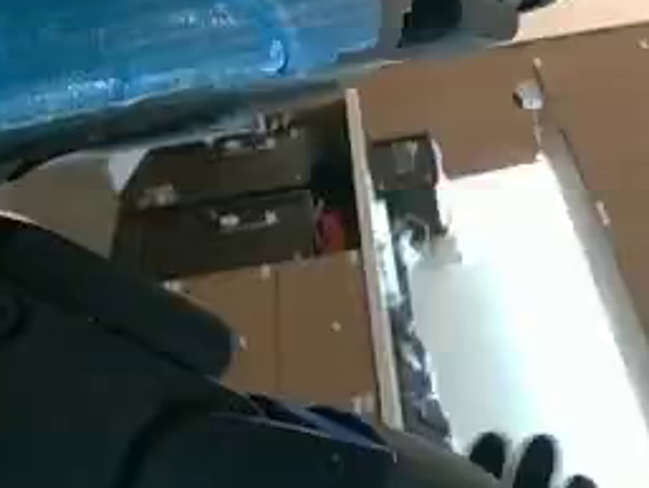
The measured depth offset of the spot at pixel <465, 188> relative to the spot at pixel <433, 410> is 2.6 feet.
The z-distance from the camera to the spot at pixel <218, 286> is 9.6 feet.
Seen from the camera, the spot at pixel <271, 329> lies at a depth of 9.1 feet.
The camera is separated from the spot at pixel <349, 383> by 8.4 feet.
